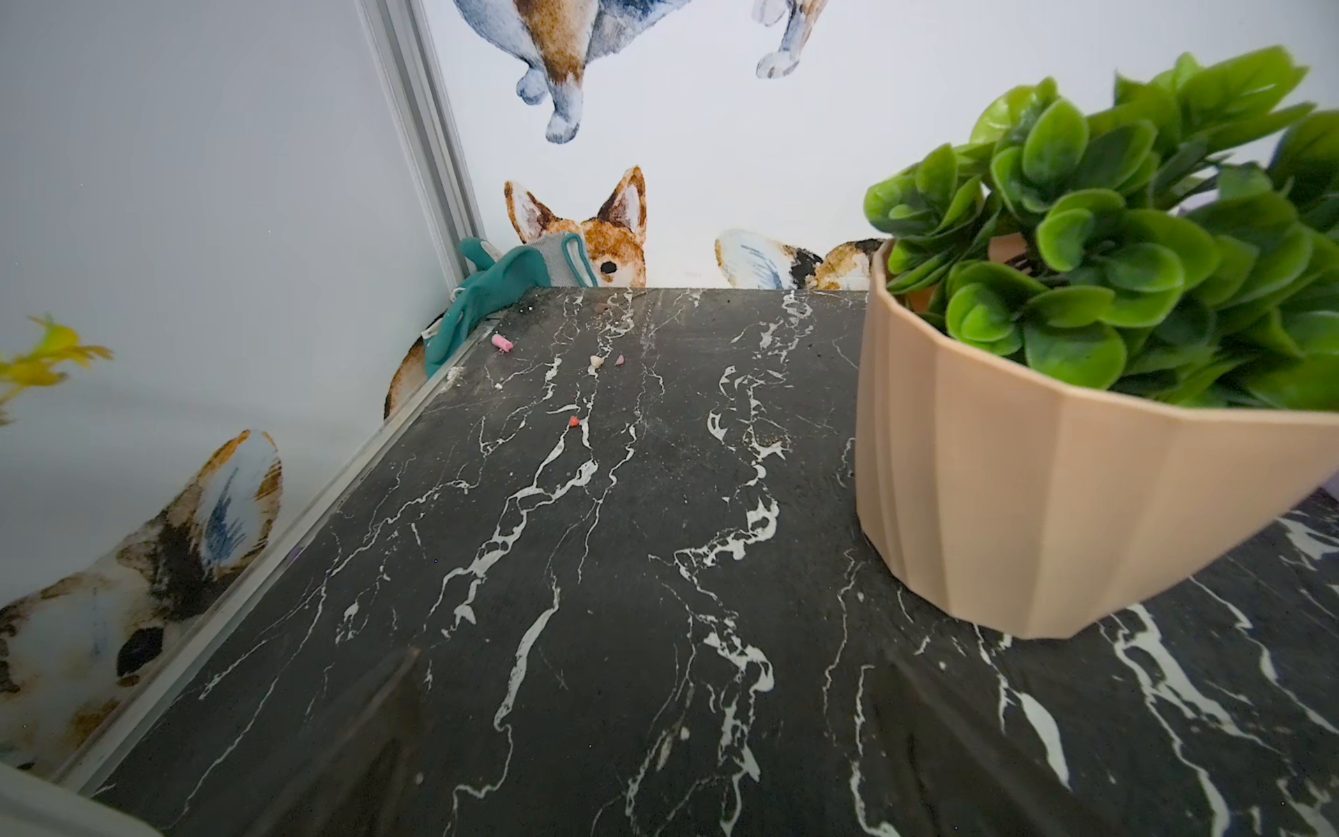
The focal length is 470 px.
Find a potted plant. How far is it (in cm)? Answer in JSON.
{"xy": [1099, 396], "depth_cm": 11.3}
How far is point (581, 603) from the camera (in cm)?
21.8
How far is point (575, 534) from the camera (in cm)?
24.8
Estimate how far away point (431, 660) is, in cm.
20.4
